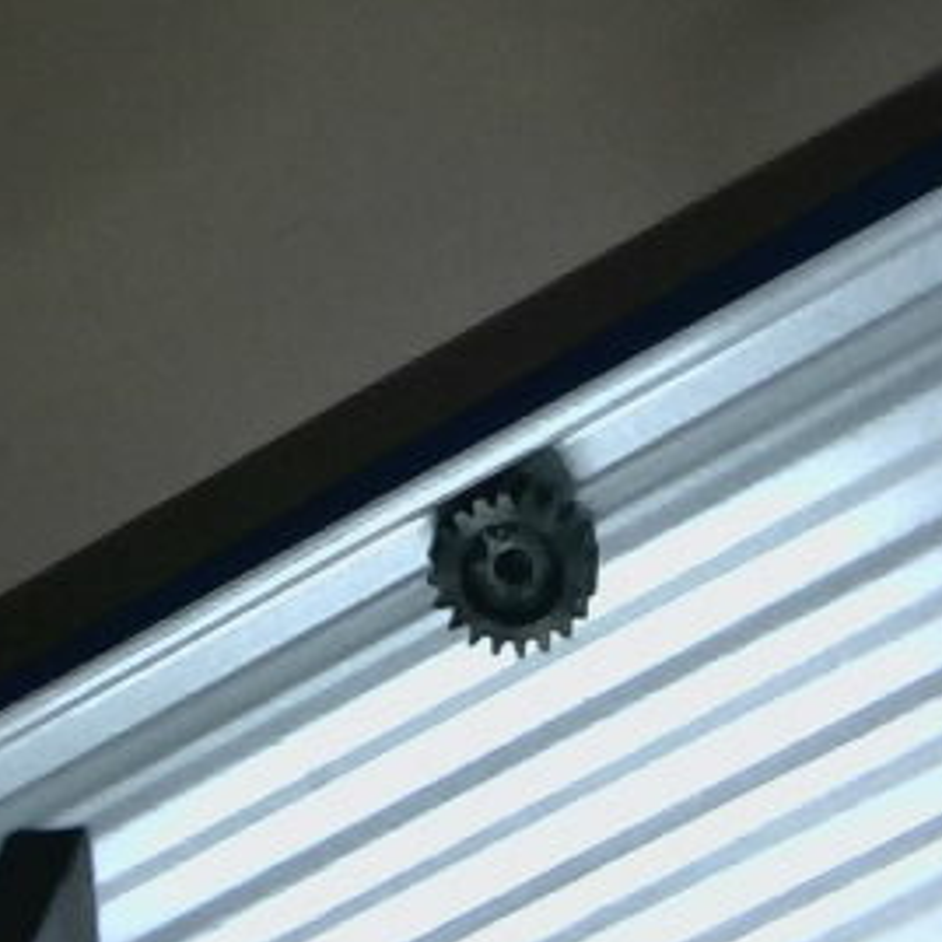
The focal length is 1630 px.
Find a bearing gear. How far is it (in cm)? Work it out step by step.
Position in the image: (513, 555)
Edges: (443, 606), (589, 523)
Span in the image = sqrt((589 - 443)^2 + (606 - 523)^2) = 168 px
True span ≈ 2.1 cm
Depth = focal length * true span / span in the image = 1630 * 2.1 / 168 = 20.4 cm
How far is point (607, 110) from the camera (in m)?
0.208
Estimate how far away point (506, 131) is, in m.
0.208
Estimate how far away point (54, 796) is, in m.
0.227
